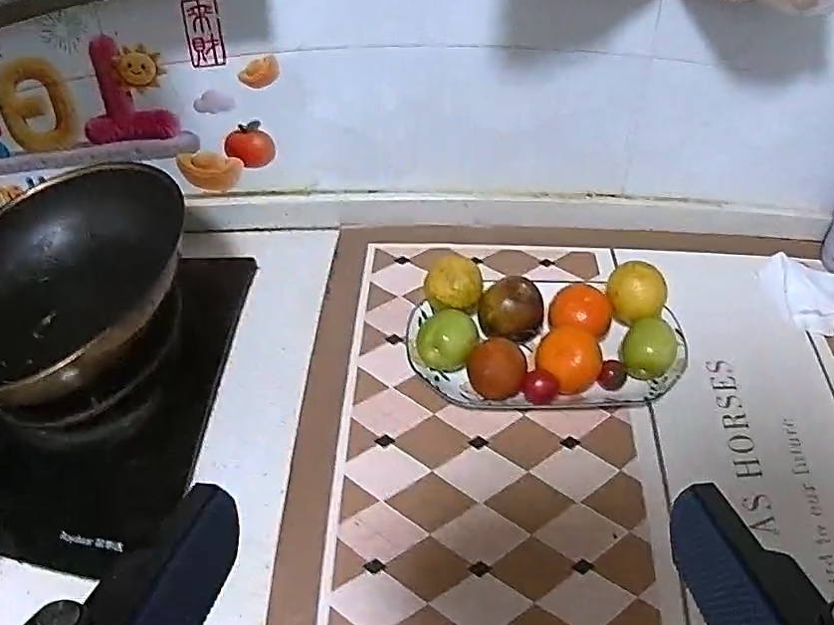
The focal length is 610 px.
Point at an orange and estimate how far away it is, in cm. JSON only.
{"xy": [571, 354], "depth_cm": 53.0}
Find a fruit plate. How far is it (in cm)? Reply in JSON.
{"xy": [455, 386], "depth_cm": 55.8}
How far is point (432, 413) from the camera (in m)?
0.554
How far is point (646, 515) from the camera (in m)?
0.483
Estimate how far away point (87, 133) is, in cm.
62.7
